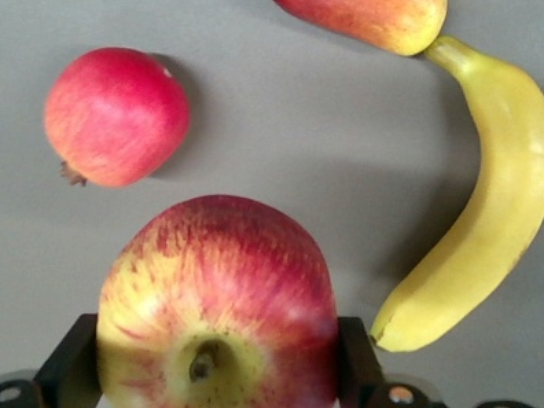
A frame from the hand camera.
To wedge a folded napkin into the gap between the uniformly red fruit at column 116, row 110 and the apple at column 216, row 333, which side of the apple should it go against, from the camera's view: left or right?
Answer: Left.
False or true: from the camera, it is false that the uniformly red fruit at column 116, row 110 is right of the apple?
Answer: True.
Sorting objects by depth in ascending order, with depth measured from the camera, which comes first, the apple or the uniformly red fruit at column 116, row 110?
Answer: The apple.
Would a stick that only spans the distance from the camera to the apple be long enough to touch the uniformly red fruit at column 116, row 110 from the camera?
Answer: No.
